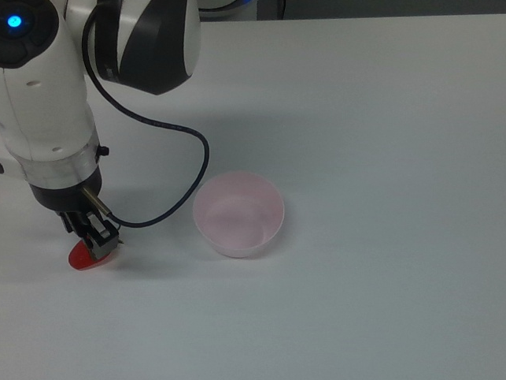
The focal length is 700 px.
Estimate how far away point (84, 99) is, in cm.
63.2
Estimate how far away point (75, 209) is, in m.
0.748
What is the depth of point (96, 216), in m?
0.778
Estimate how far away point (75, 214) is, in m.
0.778
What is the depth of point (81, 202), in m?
0.743
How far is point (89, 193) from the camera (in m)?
0.743
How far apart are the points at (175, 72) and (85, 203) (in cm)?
18.3
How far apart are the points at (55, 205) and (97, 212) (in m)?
0.050
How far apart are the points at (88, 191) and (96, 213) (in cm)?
4.1
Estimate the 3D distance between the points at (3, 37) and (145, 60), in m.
0.125
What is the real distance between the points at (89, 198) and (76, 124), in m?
0.123
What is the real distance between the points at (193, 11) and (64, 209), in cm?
24.7
